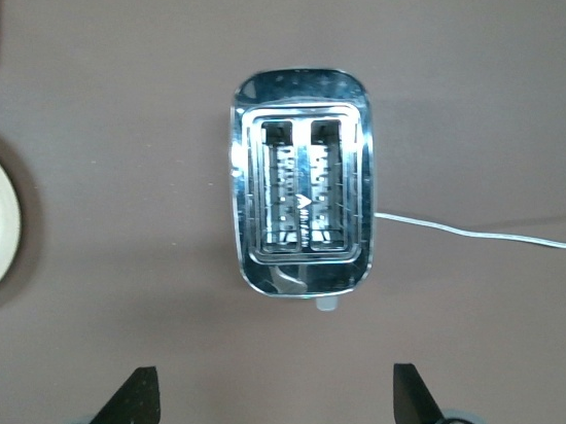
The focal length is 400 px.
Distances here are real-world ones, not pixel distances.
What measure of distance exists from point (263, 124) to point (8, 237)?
1.526 feet

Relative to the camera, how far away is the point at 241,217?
0.435 meters

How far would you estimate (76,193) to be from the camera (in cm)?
62.4

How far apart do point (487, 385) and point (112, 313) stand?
2.007ft

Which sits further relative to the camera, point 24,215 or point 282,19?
point 24,215

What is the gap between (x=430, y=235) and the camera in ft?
1.964

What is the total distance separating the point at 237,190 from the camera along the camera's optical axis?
0.433 metres

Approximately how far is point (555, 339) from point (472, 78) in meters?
0.428

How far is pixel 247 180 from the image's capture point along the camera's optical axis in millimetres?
431

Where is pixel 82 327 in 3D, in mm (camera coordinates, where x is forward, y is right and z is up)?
(641, -319, -185)

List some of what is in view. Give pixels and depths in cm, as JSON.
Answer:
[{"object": "toaster", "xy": [303, 182], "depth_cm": 42.7}]

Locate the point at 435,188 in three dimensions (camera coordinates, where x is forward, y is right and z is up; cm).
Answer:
(59.3, 23.1, 3.5)

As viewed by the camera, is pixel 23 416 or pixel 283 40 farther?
pixel 23 416

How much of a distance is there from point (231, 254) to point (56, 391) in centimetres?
36.9

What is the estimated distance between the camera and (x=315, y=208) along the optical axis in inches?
17.53

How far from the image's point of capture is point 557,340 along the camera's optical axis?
0.601 meters

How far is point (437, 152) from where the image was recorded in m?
0.588

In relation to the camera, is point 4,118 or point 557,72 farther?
point 4,118
